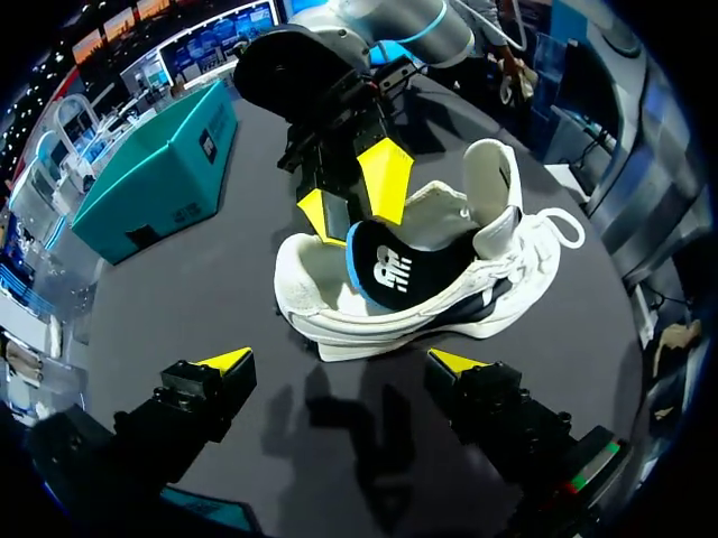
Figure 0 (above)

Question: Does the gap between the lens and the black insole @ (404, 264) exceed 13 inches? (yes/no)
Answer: no

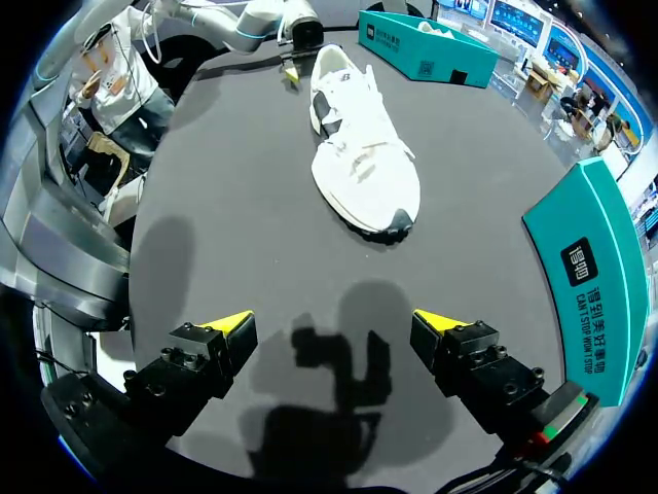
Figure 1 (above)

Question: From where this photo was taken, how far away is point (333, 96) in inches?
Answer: 9

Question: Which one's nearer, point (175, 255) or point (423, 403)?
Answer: point (423, 403)

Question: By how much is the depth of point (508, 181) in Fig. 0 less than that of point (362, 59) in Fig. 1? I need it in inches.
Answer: 15

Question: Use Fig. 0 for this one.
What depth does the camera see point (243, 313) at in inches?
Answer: 9

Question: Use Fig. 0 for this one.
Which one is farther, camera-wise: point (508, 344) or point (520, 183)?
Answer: point (520, 183)

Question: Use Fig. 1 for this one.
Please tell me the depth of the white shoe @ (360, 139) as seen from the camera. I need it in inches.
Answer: 8

